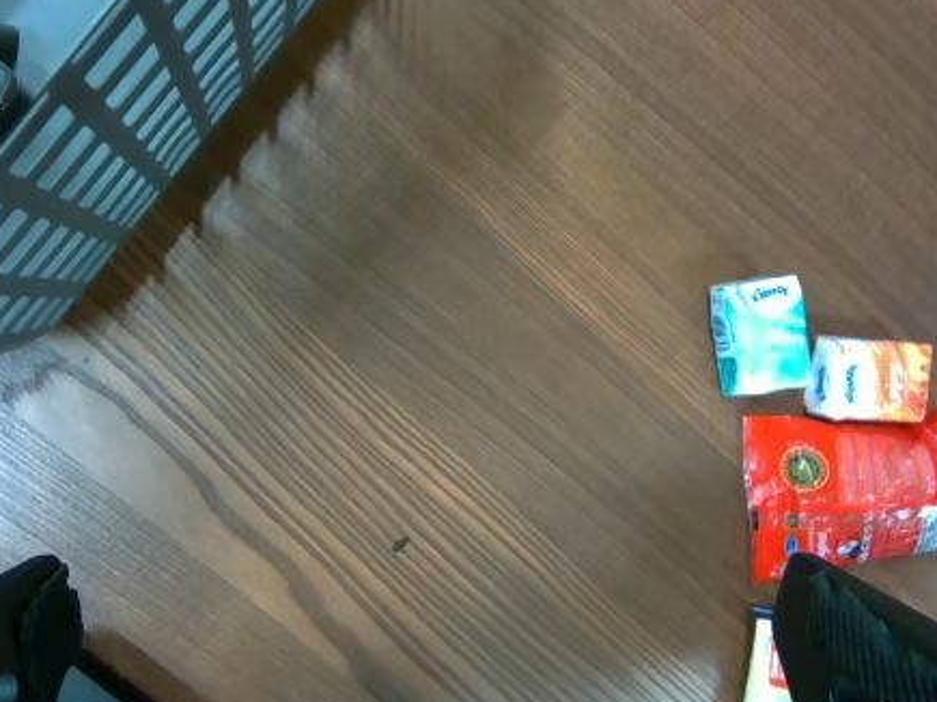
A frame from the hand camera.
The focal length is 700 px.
Query: If this image were projected onto a see-through screen, is the red bag @ column 860, row 487 on the left or right for viewers on the projector's side?
(a) right (b) left
Result: a
Query: With col = 1 - int(2 * x / width), which index would the red bag @ column 860, row 487 get, column 0 or column 1?
(a) column 1 (b) column 0
Result: b
Query: For a grab at the centre of this view, which way would the grab be too far relative to the teal pack @ column 754, row 304, left or right?
(a) right (b) left
Result: b
